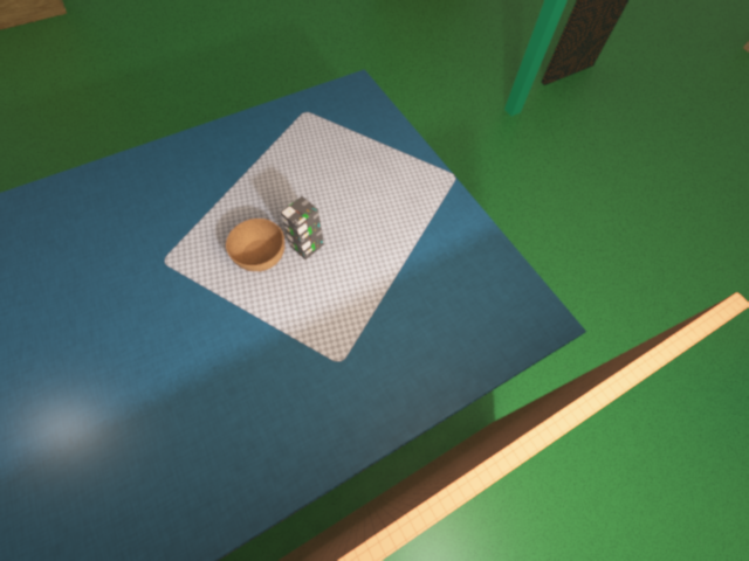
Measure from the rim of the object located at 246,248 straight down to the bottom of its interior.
~2 inches

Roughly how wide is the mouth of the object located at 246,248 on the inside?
~4 inches

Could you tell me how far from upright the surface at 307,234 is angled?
~0°

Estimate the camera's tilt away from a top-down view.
~28°

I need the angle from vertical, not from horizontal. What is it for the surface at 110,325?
~90°

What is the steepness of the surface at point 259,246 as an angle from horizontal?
~1°

